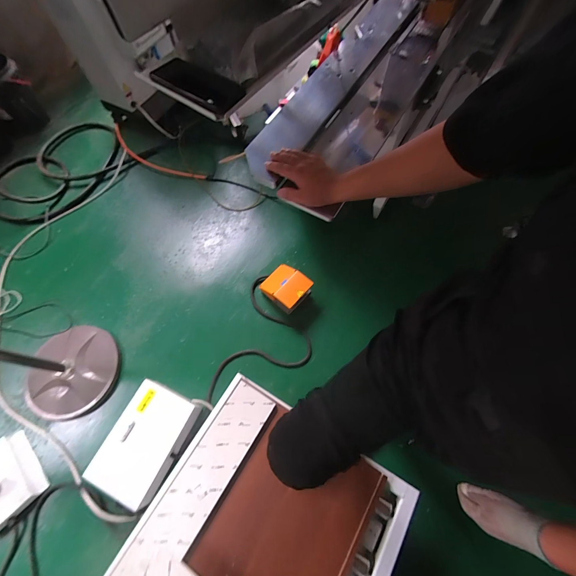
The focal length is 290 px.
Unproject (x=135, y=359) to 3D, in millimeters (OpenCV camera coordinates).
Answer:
(-769, 358, 1447)

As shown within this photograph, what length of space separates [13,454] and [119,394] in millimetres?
432

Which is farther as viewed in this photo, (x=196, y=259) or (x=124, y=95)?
(x=124, y=95)

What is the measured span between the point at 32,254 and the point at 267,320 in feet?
4.657

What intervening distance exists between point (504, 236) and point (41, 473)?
8.317 feet

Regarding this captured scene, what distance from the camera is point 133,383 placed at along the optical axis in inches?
55.19

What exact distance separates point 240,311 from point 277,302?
19.2cm

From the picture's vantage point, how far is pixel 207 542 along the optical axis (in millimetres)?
839

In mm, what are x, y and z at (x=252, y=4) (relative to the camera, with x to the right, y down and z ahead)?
(-84, -664, 678)

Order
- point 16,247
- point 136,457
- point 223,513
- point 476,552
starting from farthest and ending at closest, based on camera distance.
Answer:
1. point 16,247
2. point 476,552
3. point 136,457
4. point 223,513

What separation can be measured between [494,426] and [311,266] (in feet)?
4.234

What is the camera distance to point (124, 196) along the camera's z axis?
1.814m

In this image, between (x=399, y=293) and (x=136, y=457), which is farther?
(x=399, y=293)

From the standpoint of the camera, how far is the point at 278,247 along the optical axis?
1643 mm

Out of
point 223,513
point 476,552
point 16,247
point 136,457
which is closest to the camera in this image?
point 223,513

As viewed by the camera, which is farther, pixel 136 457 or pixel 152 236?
pixel 152 236

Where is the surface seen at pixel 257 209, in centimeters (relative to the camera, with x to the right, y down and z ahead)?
(-18.4, -47.3, 174.4)

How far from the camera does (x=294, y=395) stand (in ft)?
4.471

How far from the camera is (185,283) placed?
1.535 metres

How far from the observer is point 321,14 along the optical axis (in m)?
0.559

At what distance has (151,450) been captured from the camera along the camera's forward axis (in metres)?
1.149

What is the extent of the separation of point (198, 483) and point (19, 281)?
1.495m

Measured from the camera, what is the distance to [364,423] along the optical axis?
1.671 feet
